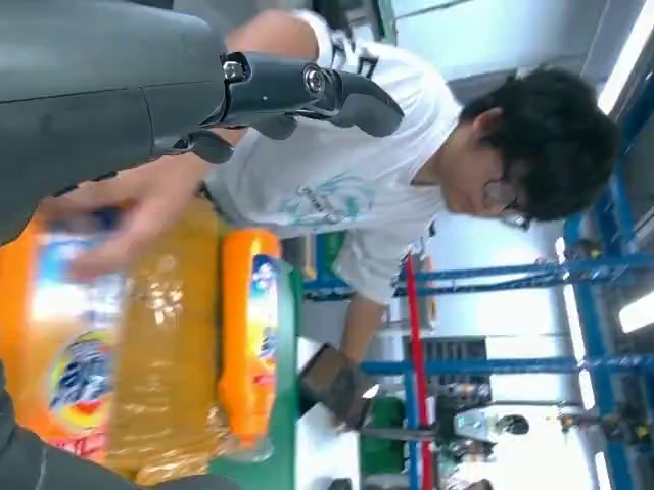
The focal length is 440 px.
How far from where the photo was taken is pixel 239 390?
51.4 cm

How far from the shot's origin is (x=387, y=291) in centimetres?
104.7

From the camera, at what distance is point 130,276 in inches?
16.05

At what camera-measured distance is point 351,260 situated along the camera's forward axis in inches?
40.50

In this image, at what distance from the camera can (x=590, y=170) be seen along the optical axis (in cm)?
59.5
